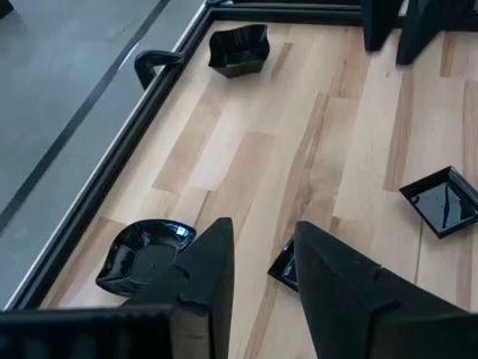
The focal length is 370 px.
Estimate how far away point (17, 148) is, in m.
1.860
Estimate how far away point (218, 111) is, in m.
0.511
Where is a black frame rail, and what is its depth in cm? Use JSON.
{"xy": [242, 2], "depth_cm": 65.0}
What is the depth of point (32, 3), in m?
2.741
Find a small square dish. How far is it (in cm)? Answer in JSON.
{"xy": [446, 200], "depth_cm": 36.5}
